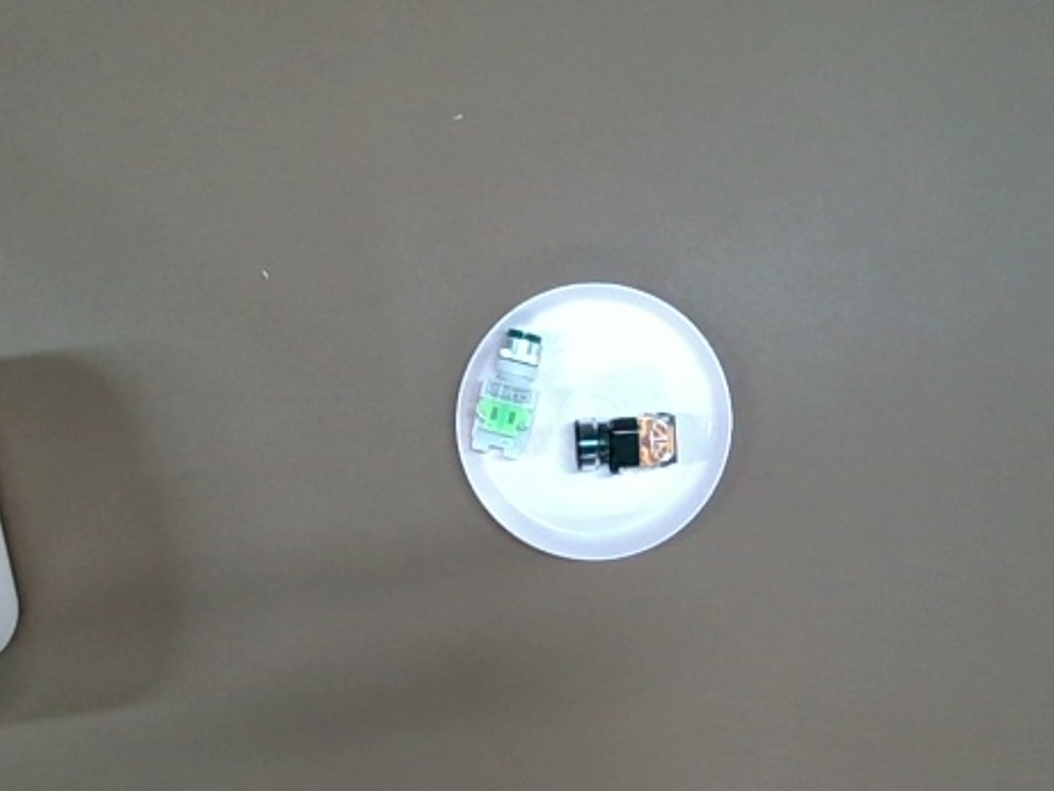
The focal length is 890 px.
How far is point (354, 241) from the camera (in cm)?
60.1
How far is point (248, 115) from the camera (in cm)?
59.1
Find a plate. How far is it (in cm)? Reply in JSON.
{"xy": [606, 521], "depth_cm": 61.9}
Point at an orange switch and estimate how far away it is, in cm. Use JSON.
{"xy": [626, 443], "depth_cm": 59.2}
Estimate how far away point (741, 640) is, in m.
0.629
